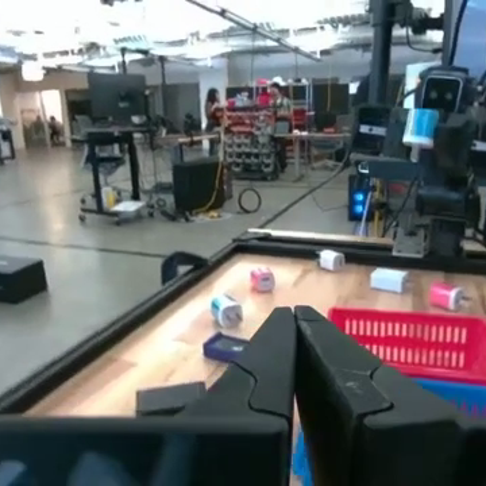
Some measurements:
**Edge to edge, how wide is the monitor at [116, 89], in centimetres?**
46.2 cm.

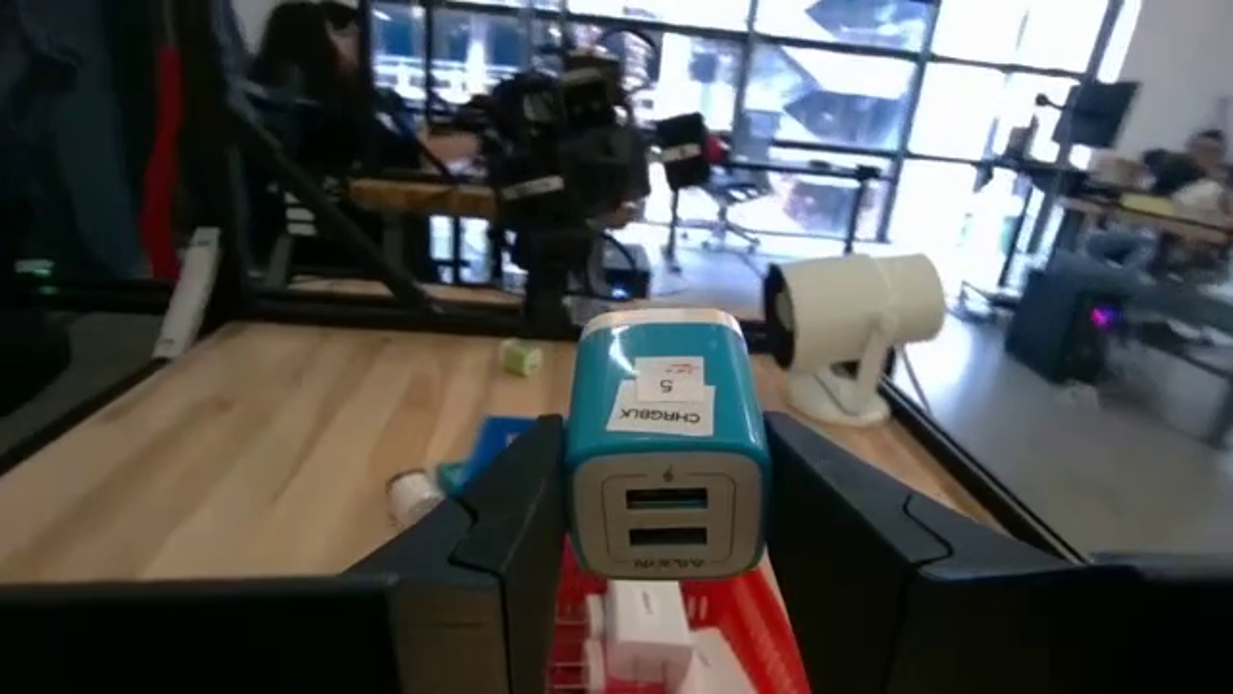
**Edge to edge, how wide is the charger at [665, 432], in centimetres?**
2.8 cm.

